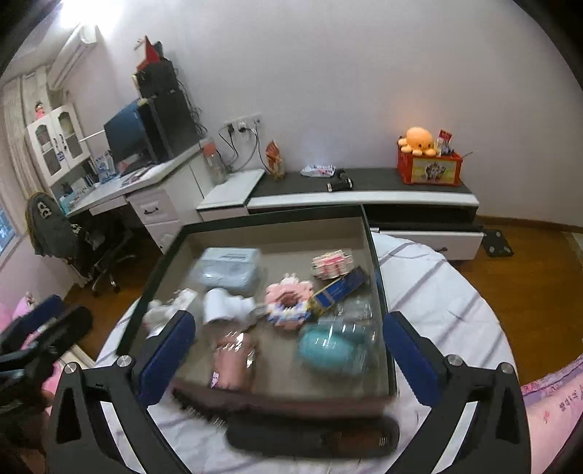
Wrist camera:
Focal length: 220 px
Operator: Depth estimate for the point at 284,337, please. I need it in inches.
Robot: About 8.8 inches.
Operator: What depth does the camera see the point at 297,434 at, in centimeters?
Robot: About 13.9 centimeters.
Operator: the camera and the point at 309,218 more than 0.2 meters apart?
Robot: Yes.
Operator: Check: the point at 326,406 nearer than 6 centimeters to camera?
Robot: No.
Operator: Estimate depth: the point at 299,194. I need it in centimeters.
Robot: About 105.8 centimeters.
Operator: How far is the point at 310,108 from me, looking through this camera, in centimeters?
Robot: About 101.8 centimeters.
